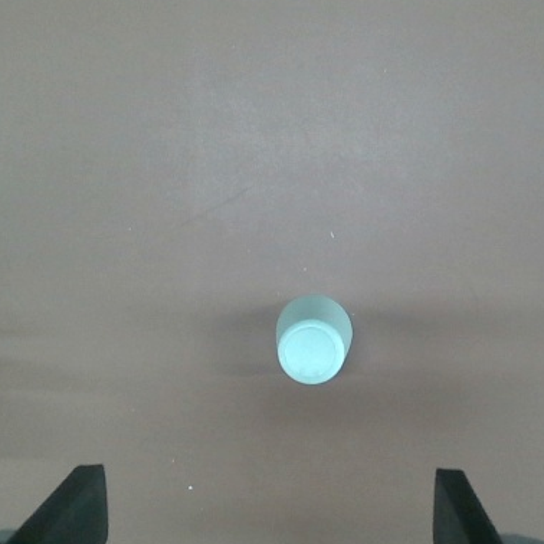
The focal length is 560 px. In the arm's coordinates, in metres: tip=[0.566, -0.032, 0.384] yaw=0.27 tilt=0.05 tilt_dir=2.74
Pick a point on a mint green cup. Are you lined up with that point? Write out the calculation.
Mint green cup: at (314, 324)
Going straight down, the gripper lands at: (310, 320)
Offset right in the picture ≈ 0.003 m
Offset up in the picture ≈ -0.004 m
Picture right, in the arm's axes = (cos(yaw), sin(yaw)) = (cos(0.27), sin(0.27)) = (0.964, 0.267)
Picture up, in the arm's axes = (-sin(yaw), cos(yaw)) = (-0.267, 0.964)
Move = offset right × picture right + offset up × picture up = 0.003 × (0.964, 0.267) + (-0.004) × (-0.267, 0.964) = (0.004, -0.003) m
New position = tip + move = (0.566, -0.032) + (0.004, -0.003) = (0.570, -0.035) m
Distance to move = √(0.004² + (-0.003)²) = 0.005 m
Lined up (within 0.02 m)? 0.005 < 0.02, so yes
